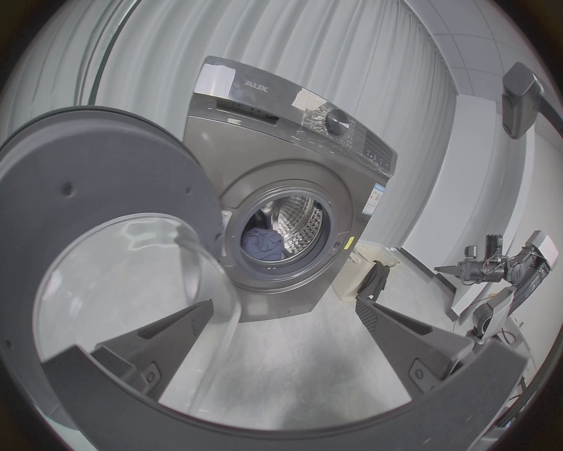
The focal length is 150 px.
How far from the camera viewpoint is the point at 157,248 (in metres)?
0.140

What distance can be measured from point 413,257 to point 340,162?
2417mm

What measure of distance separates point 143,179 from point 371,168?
0.497m

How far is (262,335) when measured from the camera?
0.578 meters

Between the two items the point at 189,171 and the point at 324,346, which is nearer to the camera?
the point at 189,171

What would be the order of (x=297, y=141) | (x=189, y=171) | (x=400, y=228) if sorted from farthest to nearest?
(x=400, y=228)
(x=297, y=141)
(x=189, y=171)

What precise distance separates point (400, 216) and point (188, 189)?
218.0 cm

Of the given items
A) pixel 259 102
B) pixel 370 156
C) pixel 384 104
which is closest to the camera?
pixel 259 102

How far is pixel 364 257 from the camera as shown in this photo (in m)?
0.772

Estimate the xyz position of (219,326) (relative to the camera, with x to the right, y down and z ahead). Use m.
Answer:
(-0.113, 0.184, 0.235)

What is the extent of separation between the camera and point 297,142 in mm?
297

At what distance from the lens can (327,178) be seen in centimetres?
37.6

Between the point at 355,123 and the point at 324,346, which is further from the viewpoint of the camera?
the point at 324,346

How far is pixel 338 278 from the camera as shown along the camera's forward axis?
0.950 meters

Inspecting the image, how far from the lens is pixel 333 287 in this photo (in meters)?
0.971

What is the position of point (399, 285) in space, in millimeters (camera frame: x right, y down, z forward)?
(1195, 609, 1239)

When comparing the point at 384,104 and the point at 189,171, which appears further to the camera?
the point at 384,104

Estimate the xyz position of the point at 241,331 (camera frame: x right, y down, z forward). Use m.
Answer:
(-0.173, 0.458, 0.569)

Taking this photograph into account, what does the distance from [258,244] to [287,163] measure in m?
0.372

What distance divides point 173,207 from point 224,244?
0.789 feet

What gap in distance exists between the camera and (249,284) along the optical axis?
19.04 inches

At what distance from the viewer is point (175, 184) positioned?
0.459 feet

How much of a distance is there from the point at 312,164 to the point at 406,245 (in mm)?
2490
